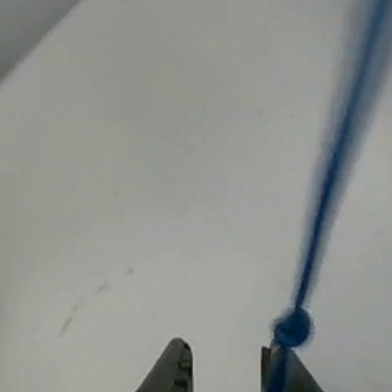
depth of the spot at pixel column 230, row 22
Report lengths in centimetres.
45.1 cm.
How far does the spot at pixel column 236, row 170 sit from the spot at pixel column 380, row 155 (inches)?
3.5 in.
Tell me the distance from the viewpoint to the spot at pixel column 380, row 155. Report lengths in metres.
0.338 m.
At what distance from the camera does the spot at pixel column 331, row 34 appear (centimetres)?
39.5 cm.
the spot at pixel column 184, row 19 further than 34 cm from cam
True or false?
True.
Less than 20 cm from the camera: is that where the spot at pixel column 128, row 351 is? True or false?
False.
